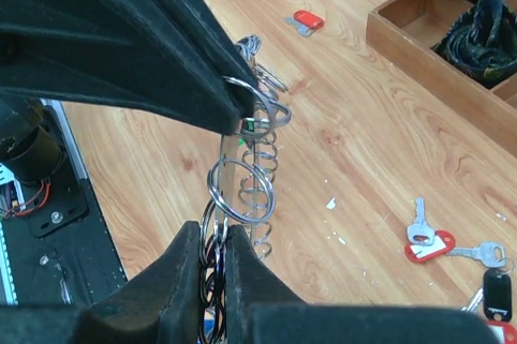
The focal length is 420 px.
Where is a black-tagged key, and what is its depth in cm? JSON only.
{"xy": [498, 308], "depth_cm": 35.6}
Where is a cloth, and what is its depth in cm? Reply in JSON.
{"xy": [486, 43], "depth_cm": 42.4}
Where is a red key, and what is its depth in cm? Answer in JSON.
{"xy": [307, 18], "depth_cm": 58.0}
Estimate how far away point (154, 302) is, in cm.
8.0
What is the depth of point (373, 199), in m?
0.43
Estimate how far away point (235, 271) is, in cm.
9.8
